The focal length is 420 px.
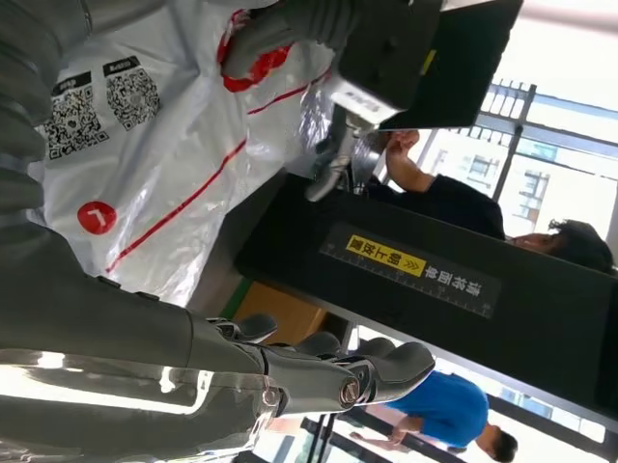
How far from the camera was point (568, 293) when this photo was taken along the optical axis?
0.410 m

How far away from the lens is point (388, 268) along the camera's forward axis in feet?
1.513

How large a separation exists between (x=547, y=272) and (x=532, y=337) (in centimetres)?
7.3

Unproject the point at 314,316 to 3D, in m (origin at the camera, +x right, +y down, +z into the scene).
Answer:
(0.008, 0.121, 0.587)

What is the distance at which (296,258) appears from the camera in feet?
1.604

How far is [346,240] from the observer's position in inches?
19.24

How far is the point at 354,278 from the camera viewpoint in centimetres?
46.4

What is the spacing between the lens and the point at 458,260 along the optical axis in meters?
0.447

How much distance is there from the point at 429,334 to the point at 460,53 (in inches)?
20.97

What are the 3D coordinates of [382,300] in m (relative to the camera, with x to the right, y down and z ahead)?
(0.080, 0.074, 0.445)

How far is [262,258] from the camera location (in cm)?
49.6

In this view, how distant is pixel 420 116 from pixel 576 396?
457 millimetres

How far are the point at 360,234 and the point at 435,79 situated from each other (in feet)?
1.244

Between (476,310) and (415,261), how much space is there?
81 millimetres

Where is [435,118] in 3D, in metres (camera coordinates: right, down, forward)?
(0.197, -0.177, 0.644)

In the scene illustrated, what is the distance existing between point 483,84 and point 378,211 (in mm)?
304

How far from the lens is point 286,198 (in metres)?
0.532

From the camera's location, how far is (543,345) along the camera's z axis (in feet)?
1.283
